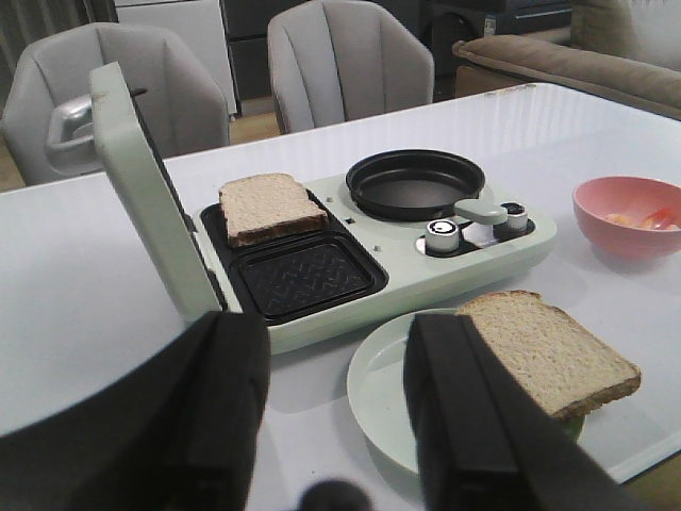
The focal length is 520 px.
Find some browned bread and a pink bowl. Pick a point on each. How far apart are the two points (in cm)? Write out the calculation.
Browned bread: at (570, 372), depth: about 41.0 cm
Pink bowl: at (634, 197), depth: about 62.5 cm
Gap across the image: about 22.6 cm
Depth gap = 62.5 - 41.0 = 21.5 cm
Distance = sqrt(gap across the image^2 + depth gap^2) = sqrt(22.6^2 + 21.5^2) = 31.2 cm
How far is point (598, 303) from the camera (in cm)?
52.4
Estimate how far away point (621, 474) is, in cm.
36.9
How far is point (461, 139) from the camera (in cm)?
92.4
